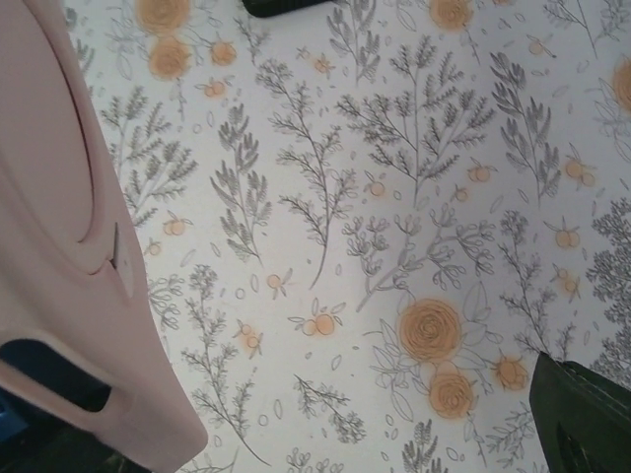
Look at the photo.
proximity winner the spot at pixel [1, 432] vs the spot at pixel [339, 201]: the spot at pixel [1, 432]
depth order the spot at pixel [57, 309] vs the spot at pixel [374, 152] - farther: the spot at pixel [374, 152]
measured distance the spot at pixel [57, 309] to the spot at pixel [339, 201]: 0.222m
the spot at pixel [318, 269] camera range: 0.272m
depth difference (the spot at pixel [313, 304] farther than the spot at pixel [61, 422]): 0.199m
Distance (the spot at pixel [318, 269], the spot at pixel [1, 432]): 0.210m
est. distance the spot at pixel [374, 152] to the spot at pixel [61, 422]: 0.241m
